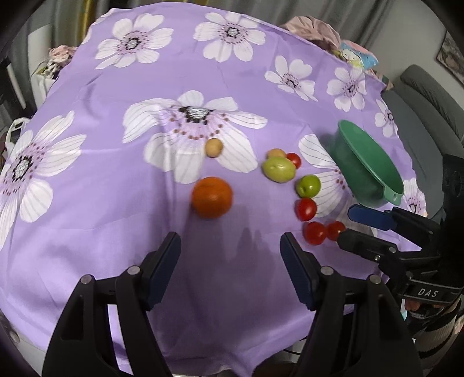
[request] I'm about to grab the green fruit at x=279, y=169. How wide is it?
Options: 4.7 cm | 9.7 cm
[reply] 4.7 cm
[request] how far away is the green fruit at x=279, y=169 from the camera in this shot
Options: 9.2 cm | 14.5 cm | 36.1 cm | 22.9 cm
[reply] 22.9 cm
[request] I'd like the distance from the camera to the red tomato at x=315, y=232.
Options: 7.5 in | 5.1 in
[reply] 7.5 in
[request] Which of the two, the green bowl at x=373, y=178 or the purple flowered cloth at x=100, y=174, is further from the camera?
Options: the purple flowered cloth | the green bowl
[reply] the green bowl
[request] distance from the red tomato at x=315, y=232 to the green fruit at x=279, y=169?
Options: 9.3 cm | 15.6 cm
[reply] 9.3 cm
